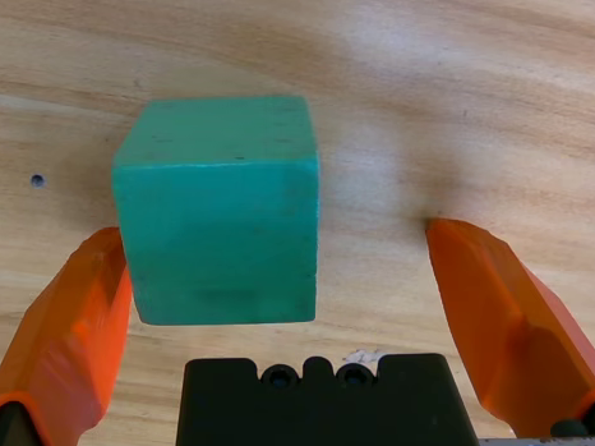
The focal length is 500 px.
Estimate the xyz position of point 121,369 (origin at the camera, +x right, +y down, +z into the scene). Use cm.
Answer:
(-6.3, 5.3, 17.7)

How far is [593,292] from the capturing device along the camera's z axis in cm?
16.9

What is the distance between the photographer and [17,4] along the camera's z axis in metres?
0.112

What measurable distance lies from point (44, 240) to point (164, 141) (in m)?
0.070

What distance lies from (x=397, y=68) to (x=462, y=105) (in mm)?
20

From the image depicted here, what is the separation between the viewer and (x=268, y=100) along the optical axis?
0.125 metres

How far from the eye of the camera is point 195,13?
4.57 inches

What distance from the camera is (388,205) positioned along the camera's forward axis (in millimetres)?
147

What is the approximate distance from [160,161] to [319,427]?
5.5cm

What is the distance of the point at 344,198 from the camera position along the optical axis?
0.145 meters

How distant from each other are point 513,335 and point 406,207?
52 millimetres

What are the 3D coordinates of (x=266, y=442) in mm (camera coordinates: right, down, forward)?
(-5, 31, 72)

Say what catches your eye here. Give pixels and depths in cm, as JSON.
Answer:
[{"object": "green cube", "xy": [218, 208], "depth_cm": 9.8}]

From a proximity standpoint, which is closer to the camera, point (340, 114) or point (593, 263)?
point (340, 114)

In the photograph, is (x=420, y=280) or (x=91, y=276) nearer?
(x=91, y=276)

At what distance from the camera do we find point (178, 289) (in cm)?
10.7

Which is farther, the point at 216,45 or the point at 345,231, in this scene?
the point at 345,231

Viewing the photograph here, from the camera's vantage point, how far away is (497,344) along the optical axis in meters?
0.111
